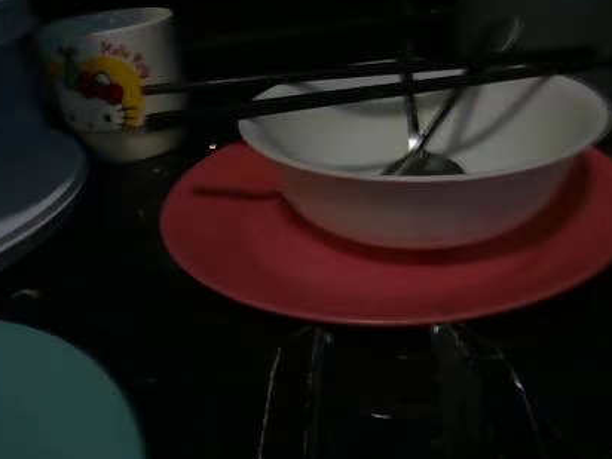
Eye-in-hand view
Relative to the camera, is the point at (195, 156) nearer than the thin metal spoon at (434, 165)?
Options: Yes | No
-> No
